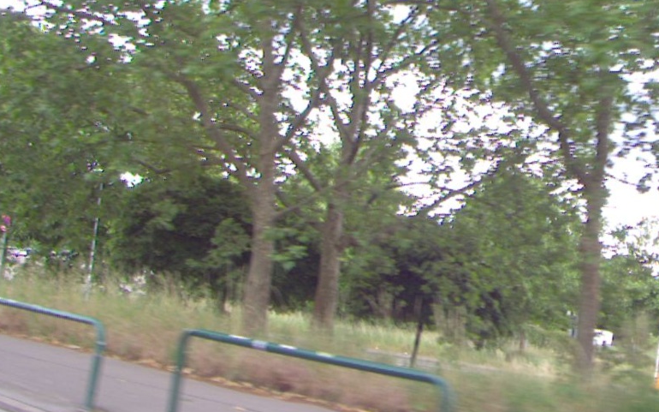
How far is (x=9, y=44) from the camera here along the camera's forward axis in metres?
17.3

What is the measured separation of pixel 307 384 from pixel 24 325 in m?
6.61

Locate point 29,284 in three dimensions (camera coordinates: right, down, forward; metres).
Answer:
(-5.63, 1.52, 17.25)

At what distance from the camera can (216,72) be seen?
11.7m

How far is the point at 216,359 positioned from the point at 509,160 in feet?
29.9

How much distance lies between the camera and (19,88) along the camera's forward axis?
1713 centimetres

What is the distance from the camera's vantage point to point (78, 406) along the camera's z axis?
8.79 metres

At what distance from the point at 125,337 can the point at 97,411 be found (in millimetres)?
4544

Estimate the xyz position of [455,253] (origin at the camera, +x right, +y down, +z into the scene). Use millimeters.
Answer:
(3650, 1306, 24055)

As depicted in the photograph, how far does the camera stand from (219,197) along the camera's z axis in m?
26.3

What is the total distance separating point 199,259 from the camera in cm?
2551

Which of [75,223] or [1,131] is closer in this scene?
[1,131]

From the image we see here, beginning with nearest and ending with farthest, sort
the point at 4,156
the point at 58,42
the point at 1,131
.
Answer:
the point at 58,42
the point at 1,131
the point at 4,156

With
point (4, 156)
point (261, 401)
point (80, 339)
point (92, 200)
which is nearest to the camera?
point (261, 401)

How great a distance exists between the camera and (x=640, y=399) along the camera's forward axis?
28.9ft

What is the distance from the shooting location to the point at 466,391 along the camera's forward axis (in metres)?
9.29

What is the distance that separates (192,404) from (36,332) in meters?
6.11

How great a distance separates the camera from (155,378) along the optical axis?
11384 millimetres

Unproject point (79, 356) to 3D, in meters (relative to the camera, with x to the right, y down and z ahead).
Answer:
(-3.59, 2.14, 12.90)

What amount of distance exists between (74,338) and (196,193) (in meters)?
10.6

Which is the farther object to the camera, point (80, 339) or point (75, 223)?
point (75, 223)

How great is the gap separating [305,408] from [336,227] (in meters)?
12.4

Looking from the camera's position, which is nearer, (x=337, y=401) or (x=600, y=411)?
(x=600, y=411)
